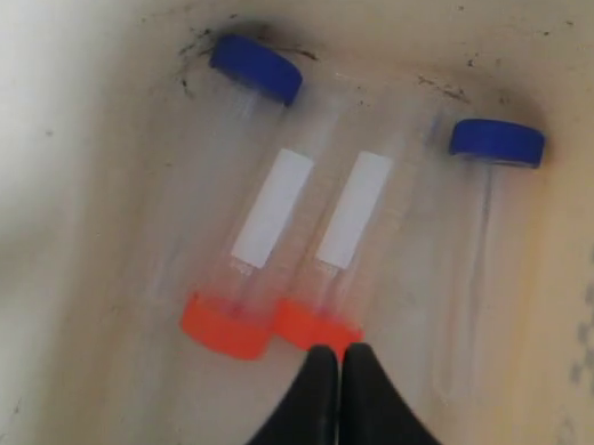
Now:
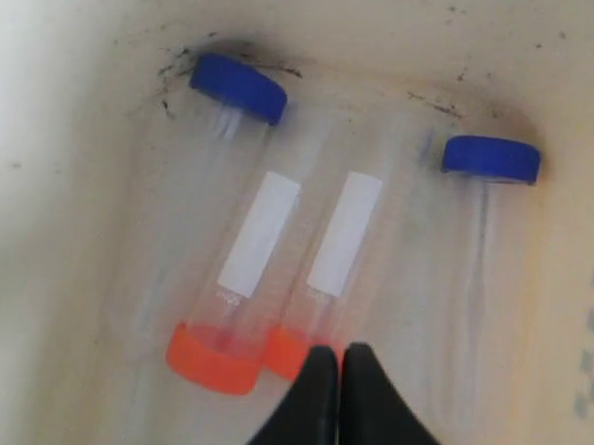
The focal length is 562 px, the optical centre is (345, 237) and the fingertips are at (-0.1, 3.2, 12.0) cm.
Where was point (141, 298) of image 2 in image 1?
[157, 266]
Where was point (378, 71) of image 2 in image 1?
[391, 55]
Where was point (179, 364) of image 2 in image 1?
[193, 330]
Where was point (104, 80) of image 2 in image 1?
[129, 56]
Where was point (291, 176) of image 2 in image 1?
[304, 154]
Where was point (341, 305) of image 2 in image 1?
[348, 278]
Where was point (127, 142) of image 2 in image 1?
[147, 117]
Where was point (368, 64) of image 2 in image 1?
[382, 48]
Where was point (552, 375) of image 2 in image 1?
[549, 347]
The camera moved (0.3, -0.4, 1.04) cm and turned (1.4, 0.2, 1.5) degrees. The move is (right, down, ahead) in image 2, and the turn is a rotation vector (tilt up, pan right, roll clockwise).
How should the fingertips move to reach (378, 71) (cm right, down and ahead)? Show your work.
Match in image 1: (391, 55)
Lens distortion: small
With the camera's turn undone = (391, 55) rotated by (-1.4, -0.2, -1.5) degrees = (384, 69)
Shift in x = 384 − 378 = 6 px, too small to triangulate
Estimated depth ≈ 21.1 cm
Right of the camera = (x − centre x) × depth / focal length = (378 − 345) × 21.1 / 562 = 1.2 cm
Down from the camera = (y − centre y) × depth / focal length = (71 − 237) × 21.1 / 562 = -6.2 cm
From the fingertips = (right, down, depth) − fingertips = (1.2, -6.2, 21.1) − (-0.1, 3.2, 12.0) = (1.3, -9.4, 9.1) cm
Between the fingers? no
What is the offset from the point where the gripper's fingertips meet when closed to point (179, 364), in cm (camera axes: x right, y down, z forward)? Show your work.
Match in image 1: (193, 330)
Lens distortion: small
With the camera's turn undone = (193, 330) rotated by (-1.4, -0.2, -1.5) degrees = (193, 348)
Shift in y = 348 − 364 = -16 px
Pixels from centre = 348 − 237 = 111 px
Depth = (focal length × move down − pixels from centre × move ahead) / shift = (562 × (-0.4) − 111 × 1.04) / (-16) = (-224.8 − 115.44) / (-16) = -340.24 / (-16) = 21.3 cm
Right of the camera = (x − centre x) × depth / focal length = (179 − 345) × 21.3 / 562 = -6.3 cm
Down from the camera = (y − centre y) × depth / focal length = (364 − 237) × 21.3 / 562 = 4.8 cm
From the fingertips = (right, down, depth) − fingertips = (-6.3, 4.8, 21.3) − (-0.1, 3.2, 12.0) = (-6.2, 1.6, 9.3) cm
Between the fingers? no
